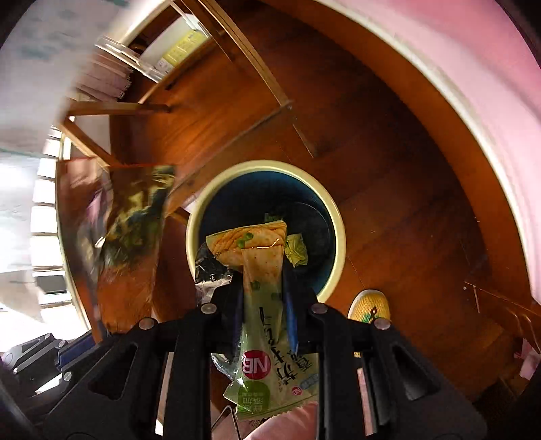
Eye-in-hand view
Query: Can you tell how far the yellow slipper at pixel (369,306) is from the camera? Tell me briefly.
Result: The yellow slipper at pixel (369,306) appears at a camera distance of 16.1 inches.
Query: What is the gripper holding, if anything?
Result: The gripper is holding a crumpled, colorful plastic wrapper.
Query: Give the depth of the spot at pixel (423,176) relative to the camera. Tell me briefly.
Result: The distance between the lens and the spot at pixel (423,176) is 16.2 inches.
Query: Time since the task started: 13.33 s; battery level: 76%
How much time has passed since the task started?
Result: 13.33 s have passed since the task started.
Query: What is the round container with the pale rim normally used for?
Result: Holding trash
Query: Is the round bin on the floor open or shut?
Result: Open
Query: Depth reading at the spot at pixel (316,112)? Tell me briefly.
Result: The spot at pixel (316,112) appears at a camera distance of 20.4 inches.
